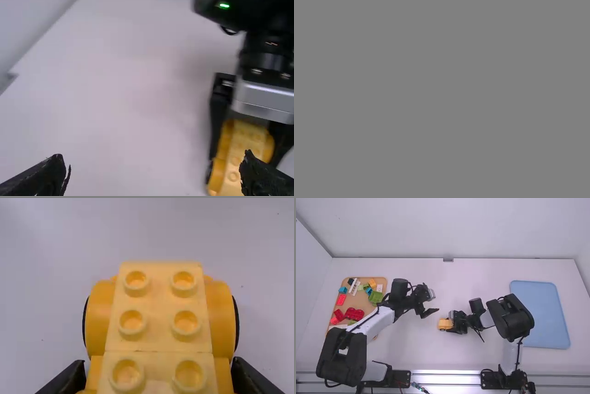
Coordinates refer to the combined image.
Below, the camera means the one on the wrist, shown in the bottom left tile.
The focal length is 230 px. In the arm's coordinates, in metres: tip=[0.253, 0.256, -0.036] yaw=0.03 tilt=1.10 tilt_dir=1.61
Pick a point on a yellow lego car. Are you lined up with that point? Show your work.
Yellow lego car: pixel (158, 335)
Going straight down, the gripper lands at: (159, 372)
Offset right in the image ≈ 0.000 m
Offset up in the image ≈ 0.000 m
Image right, in the arm's axes = (cos(yaw), sin(yaw)) = (cos(0.03), sin(0.03)) = (1.000, 0.030)
Image up, in the arm's axes = (-sin(yaw), cos(yaw)) = (-0.030, 1.000)
Move = offset right * image right + offset up * image up = 0.000 * (1.000, 0.030) + 0.000 * (-0.030, 1.000) = (0.000, 0.000) m
New position = tip + move = (0.253, 0.256) + (0.000, 0.000) = (0.253, 0.256) m
Distance to move = sqrt(0.000^2 + 0.000^2) = 0.000 m
Lined up (within 0.02 m)? 0.000 < 0.02, so yes
